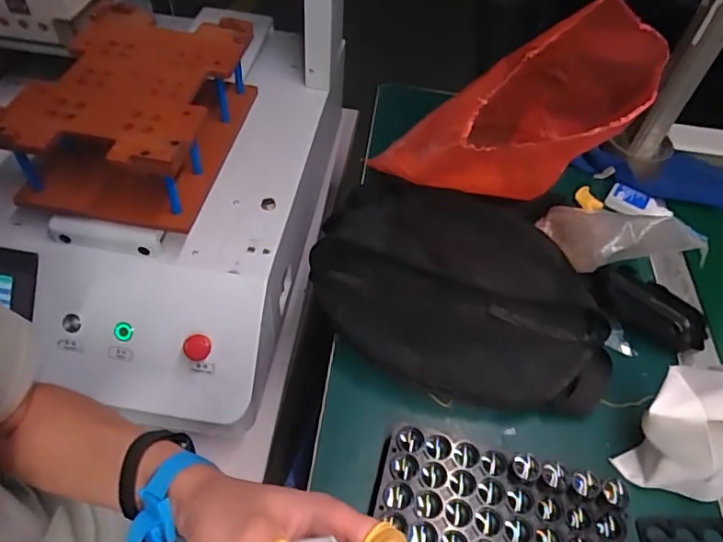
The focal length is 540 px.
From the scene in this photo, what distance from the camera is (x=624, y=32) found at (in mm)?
470

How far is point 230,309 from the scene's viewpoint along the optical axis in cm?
59.1

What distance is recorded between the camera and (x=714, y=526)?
445 millimetres

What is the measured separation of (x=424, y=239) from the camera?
56.1 centimetres

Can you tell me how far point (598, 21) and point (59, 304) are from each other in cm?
61.5

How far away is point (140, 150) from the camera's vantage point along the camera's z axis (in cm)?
49.2

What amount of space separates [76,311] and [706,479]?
62.8 cm

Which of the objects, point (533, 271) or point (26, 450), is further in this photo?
point (533, 271)

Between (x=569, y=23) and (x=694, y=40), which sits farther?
(x=694, y=40)

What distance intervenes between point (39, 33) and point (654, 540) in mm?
835

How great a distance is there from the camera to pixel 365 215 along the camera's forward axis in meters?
0.595

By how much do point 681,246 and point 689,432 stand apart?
0.171 m

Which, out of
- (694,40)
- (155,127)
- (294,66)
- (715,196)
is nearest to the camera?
(155,127)

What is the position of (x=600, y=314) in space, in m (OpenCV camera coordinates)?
(0.230, 0.042, 0.518)

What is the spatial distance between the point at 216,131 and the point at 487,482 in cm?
49.3

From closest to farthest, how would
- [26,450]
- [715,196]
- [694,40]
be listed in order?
1. [26,450]
2. [694,40]
3. [715,196]

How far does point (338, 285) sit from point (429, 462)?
7.85 inches

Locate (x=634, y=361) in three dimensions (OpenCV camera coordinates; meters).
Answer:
(0.275, 0.091, 0.542)

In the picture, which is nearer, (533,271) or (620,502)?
(620,502)

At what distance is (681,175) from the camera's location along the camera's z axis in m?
0.693

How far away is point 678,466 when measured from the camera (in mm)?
432

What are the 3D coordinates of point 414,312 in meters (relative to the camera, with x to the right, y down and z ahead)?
(0.052, 0.041, 0.530)

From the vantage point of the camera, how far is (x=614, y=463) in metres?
0.469
